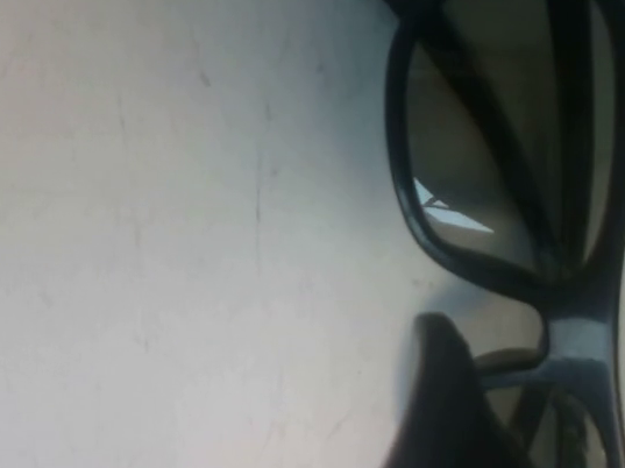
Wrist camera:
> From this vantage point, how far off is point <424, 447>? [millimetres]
76 mm
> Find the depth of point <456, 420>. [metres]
0.082 m
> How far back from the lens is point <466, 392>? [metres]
0.088 m
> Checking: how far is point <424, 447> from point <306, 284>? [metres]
0.081 m
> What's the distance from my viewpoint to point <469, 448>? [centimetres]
7.5 cm
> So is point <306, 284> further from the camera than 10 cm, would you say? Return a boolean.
true
